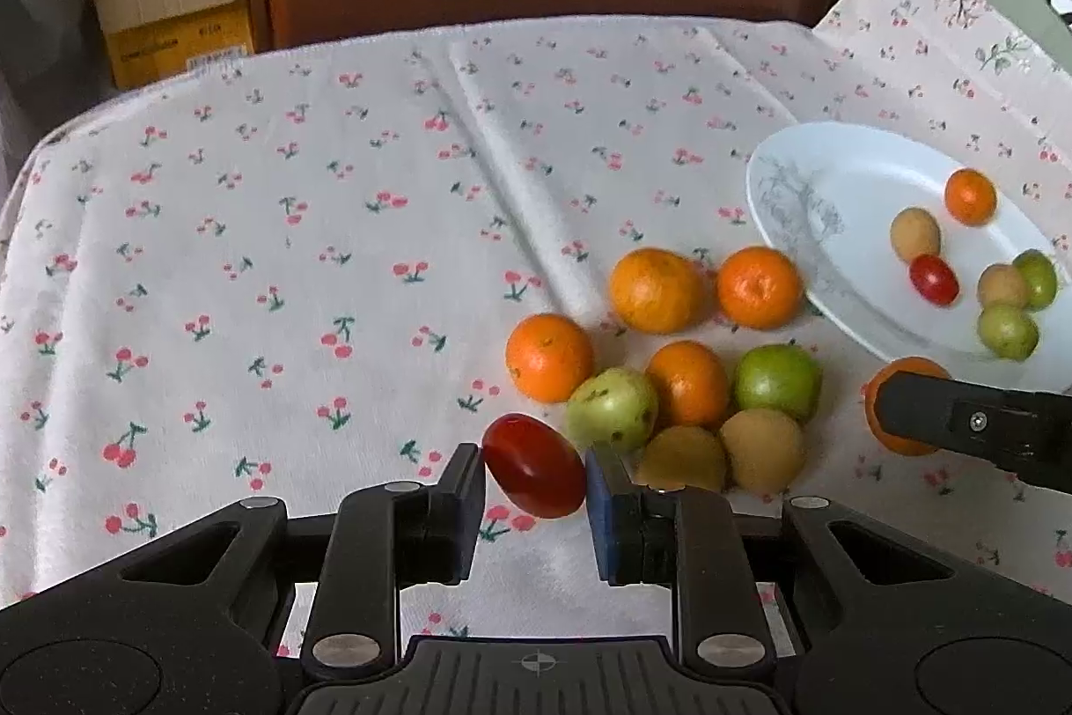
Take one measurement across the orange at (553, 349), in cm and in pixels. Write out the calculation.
Real span ≈ 2.8 cm
Edge pixels: (517, 387), (578, 325)
Apparent span = sqrt((578 - 517)^2 + (387 - 325)^2) = 87 px
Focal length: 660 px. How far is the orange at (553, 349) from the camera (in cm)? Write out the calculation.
Distance = focal length * real span / apparent span = 660 * 2.8 / 87 = 21.2 cm
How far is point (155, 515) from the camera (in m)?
0.174
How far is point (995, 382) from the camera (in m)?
0.233
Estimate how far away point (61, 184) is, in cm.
27.2
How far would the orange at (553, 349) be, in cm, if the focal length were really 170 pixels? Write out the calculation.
Distance = focal length * real span / apparent span = 170 * 2.8 / 87 = 5.5 cm
